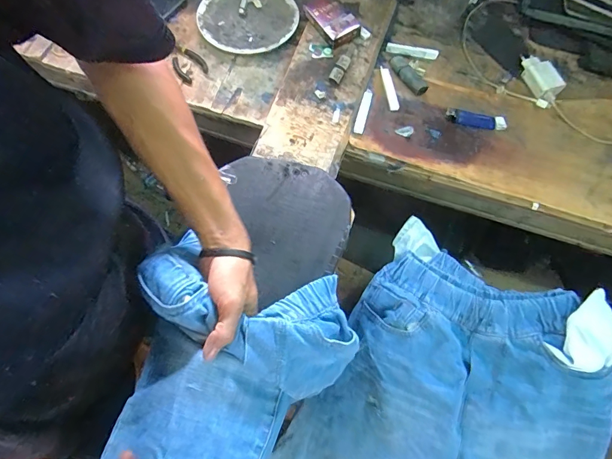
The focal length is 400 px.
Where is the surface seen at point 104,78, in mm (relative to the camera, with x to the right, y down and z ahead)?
(-194, -146, 382)

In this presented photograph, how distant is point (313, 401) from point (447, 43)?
0.666 metres

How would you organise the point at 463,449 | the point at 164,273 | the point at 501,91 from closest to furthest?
the point at 164,273, the point at 463,449, the point at 501,91

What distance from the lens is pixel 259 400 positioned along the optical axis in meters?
0.426

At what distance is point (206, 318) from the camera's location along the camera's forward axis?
1.331ft

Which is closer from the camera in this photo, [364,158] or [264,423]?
[264,423]

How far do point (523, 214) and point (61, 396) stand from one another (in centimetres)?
67.3

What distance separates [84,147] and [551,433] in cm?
67.9

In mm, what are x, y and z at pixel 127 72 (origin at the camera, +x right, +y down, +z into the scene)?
(-169, -149, 375)

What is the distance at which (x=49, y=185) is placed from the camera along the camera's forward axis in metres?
0.336

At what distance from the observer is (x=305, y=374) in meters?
0.445

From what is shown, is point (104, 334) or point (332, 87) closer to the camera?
point (104, 334)

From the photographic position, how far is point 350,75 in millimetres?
629

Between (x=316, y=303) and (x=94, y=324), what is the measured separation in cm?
23.6

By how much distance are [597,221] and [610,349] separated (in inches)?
7.38

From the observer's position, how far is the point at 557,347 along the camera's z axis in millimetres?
529

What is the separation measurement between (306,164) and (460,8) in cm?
44.3

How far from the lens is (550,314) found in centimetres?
54.1

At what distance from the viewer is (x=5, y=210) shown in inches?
11.55

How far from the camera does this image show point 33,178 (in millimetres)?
322

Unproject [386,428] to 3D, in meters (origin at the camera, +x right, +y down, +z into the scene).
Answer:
(0.121, 0.300, 0.604)

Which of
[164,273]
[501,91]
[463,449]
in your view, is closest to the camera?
[164,273]

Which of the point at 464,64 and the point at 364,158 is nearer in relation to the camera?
the point at 364,158
